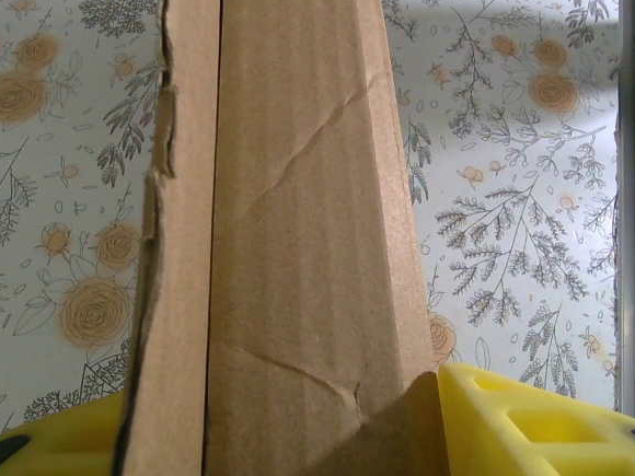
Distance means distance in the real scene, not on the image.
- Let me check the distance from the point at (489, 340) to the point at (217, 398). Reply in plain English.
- As the crow flies, the point at (489, 340) to the point at (217, 398) is 9 inches.
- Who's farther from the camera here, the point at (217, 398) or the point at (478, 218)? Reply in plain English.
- Given the point at (217, 398) and the point at (478, 218), the farther one from the lens is the point at (478, 218).
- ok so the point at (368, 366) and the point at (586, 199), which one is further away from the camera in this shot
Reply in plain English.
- Between the point at (368, 366) and the point at (586, 199), the more distant from the lens is the point at (586, 199).
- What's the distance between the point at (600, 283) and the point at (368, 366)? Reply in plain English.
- In the real scene, the point at (600, 283) and the point at (368, 366) are separated by 10 inches, point to point.
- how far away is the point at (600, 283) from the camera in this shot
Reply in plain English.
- The camera sees the point at (600, 283) at a depth of 11 inches.
